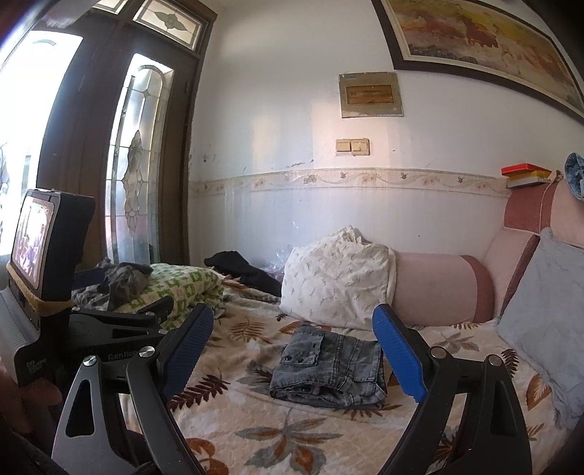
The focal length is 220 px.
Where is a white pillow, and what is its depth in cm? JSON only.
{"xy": [335, 279], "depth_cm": 72.9}
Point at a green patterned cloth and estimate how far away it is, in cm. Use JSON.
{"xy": [191, 286], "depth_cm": 60.3}
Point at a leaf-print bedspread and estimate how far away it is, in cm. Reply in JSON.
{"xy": [238, 431], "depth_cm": 26.7}
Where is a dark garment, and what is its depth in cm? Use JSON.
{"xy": [323, 368], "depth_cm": 38.4}
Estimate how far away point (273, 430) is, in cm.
27.7
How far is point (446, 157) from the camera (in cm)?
82.6
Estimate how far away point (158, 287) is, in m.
0.508
